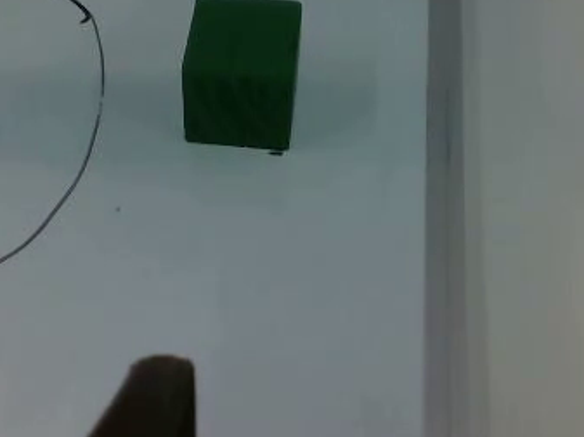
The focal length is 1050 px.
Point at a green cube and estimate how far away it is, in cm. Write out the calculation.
Pixel: (245, 40)
Edges: (184, 65), (295, 76)
Size in the image = √((295 − 184)² + (76 − 65)²) = 112 px
Physical size ≈ 4.8 cm
Distance = focal length × physical size / size in the image = 1050 × 4.8 / 112 = 45.0 cm
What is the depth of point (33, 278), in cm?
44.2
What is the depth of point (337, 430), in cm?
39.5
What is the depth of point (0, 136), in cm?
49.5
